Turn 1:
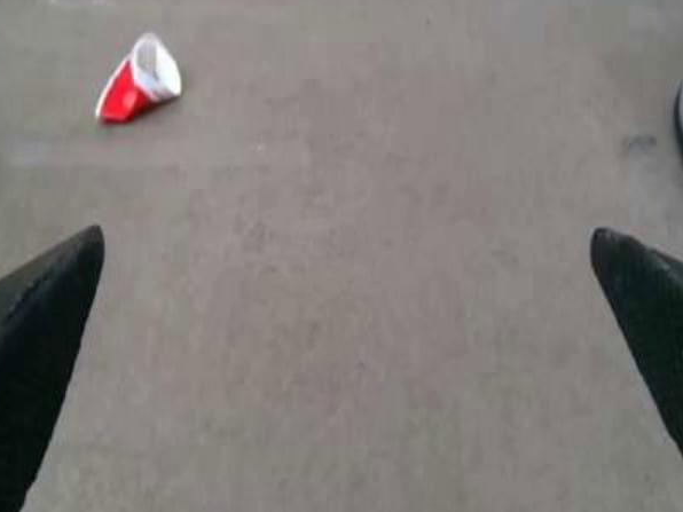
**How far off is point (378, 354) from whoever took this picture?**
569 mm

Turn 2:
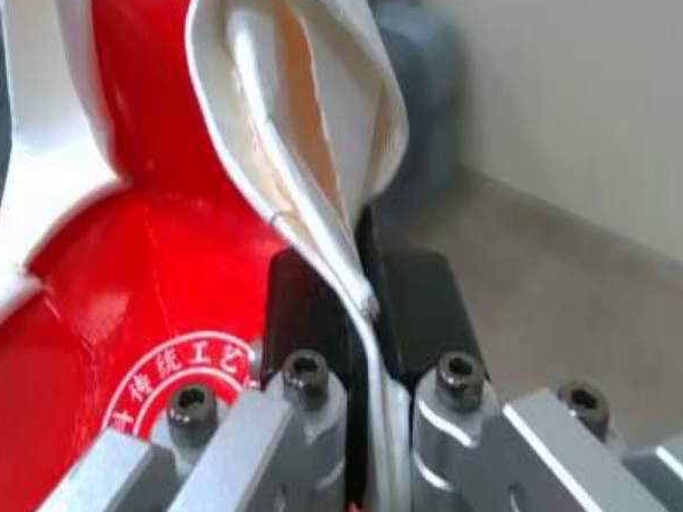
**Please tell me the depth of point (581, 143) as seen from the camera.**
1076 mm

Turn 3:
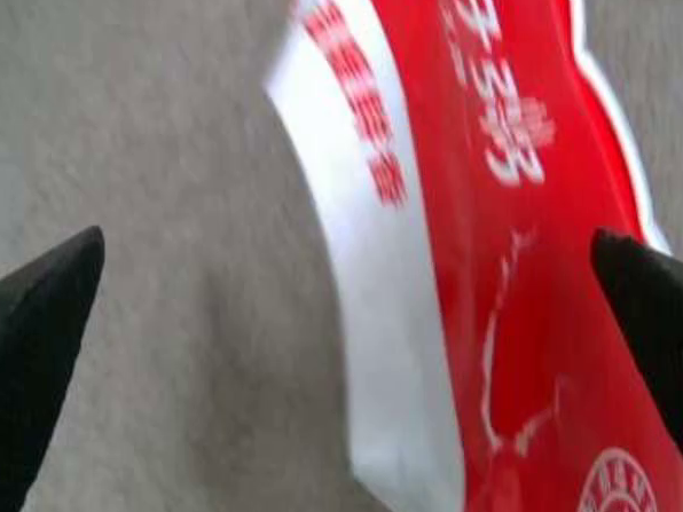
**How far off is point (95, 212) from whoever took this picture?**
156 mm

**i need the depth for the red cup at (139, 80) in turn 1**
858 mm

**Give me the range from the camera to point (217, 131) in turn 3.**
159 mm

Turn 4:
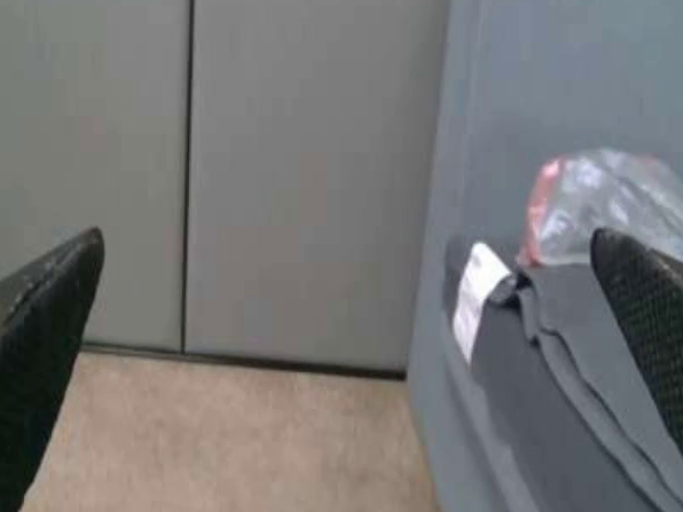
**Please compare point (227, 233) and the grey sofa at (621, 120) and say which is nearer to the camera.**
the grey sofa at (621, 120)

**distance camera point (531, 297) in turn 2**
1014 mm

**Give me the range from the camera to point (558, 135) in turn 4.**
788 mm

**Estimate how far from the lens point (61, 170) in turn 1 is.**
770 mm

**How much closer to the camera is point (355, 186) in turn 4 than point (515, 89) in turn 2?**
172 mm

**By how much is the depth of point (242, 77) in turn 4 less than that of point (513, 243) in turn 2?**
222 mm

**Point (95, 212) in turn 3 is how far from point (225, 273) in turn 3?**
40 mm

